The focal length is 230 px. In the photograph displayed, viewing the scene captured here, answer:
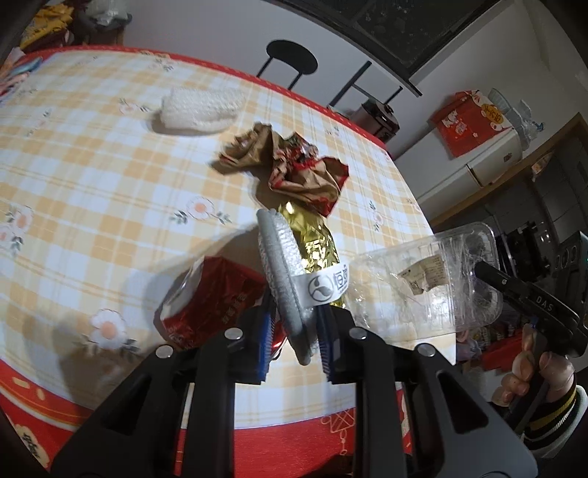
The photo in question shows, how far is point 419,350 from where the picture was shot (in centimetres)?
6.5

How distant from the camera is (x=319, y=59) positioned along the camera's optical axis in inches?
40.01

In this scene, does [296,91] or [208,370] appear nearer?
[208,370]

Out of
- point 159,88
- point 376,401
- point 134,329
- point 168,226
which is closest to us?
point 376,401

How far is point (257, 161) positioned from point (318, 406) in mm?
306

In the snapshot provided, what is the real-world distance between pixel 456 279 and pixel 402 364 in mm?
185

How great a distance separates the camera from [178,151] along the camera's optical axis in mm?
252

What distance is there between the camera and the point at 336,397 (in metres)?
0.215

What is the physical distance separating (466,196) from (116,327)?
7.160 ft

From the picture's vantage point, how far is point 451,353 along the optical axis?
1.075 ft

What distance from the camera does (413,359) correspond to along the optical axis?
64 mm

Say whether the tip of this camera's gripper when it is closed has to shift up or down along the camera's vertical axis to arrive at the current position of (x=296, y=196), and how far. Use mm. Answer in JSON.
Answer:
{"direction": "up", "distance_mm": 84}

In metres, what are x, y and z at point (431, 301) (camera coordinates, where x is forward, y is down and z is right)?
(0.213, 0.074, 0.154)

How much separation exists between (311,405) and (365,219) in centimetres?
30.8

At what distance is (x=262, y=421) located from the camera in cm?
16.6

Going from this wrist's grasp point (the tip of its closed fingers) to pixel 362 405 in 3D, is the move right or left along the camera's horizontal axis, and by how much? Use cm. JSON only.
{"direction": "right", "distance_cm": 1.9}

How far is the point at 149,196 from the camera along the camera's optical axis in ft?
0.686

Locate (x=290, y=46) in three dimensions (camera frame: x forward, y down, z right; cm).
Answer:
(70.7, -79.9, -1.9)

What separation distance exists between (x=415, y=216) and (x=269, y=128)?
0.395m

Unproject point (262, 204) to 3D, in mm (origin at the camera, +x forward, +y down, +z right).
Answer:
(286, -39, -40)

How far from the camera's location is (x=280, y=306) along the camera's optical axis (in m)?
0.102

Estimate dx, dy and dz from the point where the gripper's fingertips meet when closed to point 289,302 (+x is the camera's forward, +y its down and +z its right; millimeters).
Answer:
(-31, -5, -2)

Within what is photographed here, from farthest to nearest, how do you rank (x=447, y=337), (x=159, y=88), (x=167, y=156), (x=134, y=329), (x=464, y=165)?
1. (x=464, y=165)
2. (x=447, y=337)
3. (x=159, y=88)
4. (x=167, y=156)
5. (x=134, y=329)

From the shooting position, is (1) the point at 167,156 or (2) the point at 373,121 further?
(2) the point at 373,121

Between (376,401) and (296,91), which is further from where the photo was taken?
(296,91)

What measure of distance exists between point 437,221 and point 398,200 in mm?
1742

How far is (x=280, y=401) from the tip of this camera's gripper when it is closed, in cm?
14.6
